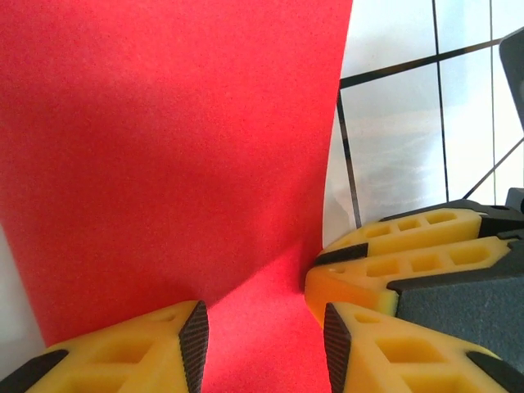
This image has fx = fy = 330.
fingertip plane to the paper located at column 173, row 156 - 10 mm.
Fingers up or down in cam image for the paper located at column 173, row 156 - Up.
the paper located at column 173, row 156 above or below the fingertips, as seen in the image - Above.
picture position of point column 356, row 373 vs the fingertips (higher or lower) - Lower.
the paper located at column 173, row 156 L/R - Left.
